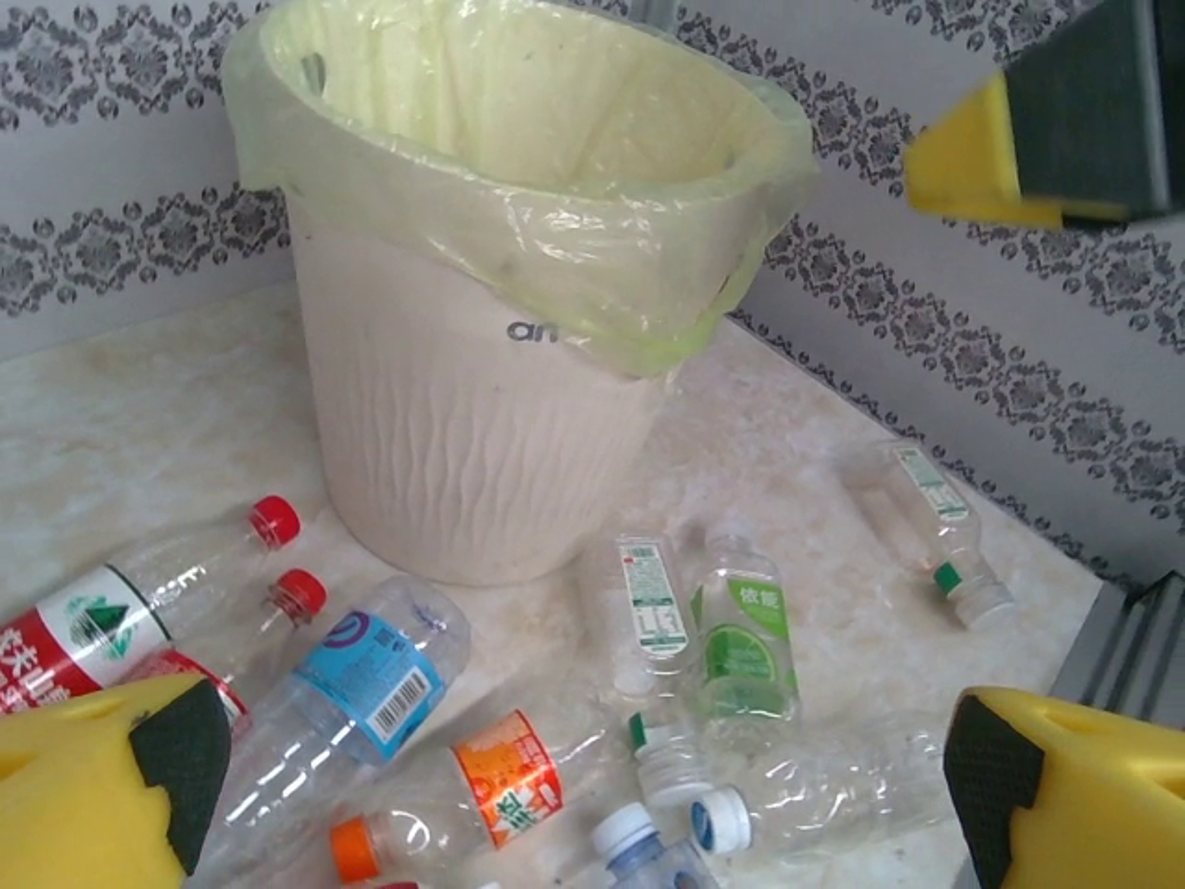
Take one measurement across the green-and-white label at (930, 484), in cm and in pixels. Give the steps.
Physical size ≈ 7.5 cm
Edge pixels: (900, 449), (960, 519)
Size in pixels = √((960 − 900)² + (519 − 449)²) = 92 px
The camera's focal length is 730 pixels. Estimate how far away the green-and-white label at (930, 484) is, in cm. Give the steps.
Distance from the camera = focal length × physical size / size in pixels = 730 × 7.5 / 92 = 59.5 cm
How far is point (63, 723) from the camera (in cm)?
7.5
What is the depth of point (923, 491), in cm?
57.9
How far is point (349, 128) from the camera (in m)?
0.279
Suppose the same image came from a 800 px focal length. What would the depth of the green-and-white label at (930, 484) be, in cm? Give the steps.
Distance from the camera = focal length × physical size / size in pixels = 800 × 7.5 / 92 = 65.2 cm
